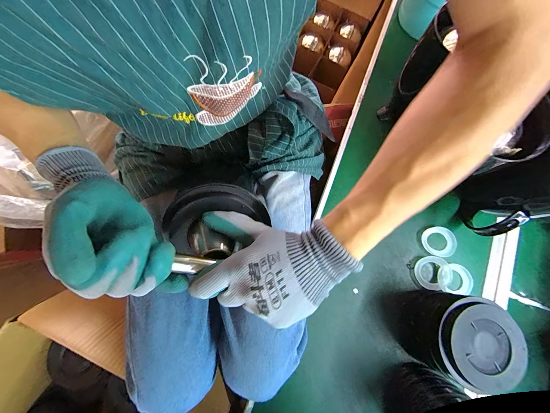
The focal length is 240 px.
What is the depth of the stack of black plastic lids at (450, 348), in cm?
37.2
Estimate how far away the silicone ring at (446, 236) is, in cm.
45.1
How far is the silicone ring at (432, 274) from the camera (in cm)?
43.5
